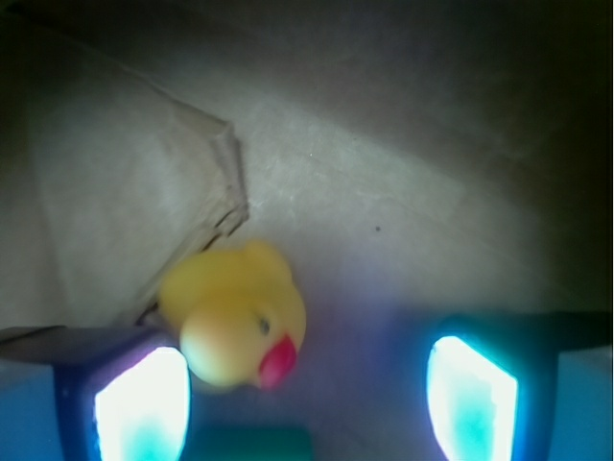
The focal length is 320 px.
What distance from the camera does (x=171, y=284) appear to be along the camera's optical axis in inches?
3.30

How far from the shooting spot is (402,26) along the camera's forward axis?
0.283ft

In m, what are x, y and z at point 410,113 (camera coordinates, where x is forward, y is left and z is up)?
(0.087, -0.033, 0.034)

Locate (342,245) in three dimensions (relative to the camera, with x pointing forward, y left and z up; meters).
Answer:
(0.087, -0.014, -0.003)

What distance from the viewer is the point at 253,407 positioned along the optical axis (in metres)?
0.086

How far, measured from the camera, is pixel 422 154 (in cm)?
8.7

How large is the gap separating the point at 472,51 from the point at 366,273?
0.229ft

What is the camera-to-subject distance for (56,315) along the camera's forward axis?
0.086 metres

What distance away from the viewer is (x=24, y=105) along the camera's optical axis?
0.089 meters

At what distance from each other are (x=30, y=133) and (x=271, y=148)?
7.3cm

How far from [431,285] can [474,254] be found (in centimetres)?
1.5

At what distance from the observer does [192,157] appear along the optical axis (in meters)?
0.088

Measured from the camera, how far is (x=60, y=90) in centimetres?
8.9

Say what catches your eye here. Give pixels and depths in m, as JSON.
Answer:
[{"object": "yellow duck", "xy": [235, 311], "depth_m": 0.074}, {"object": "green block", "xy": [251, 445], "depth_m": 0.081}]

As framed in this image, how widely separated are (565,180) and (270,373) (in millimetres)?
98
